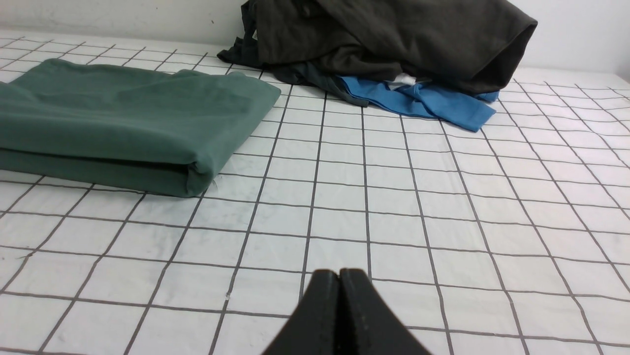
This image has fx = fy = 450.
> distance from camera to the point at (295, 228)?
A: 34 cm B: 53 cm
A
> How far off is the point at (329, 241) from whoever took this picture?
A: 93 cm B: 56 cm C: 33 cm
C
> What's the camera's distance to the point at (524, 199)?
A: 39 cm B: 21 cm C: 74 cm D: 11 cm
A
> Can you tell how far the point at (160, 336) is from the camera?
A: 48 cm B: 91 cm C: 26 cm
C
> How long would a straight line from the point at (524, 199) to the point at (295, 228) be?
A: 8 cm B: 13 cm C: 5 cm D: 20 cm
D
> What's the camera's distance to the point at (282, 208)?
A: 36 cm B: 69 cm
A
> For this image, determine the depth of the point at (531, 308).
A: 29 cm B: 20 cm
A
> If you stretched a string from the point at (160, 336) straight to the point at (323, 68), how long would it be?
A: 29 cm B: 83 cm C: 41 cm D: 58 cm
C
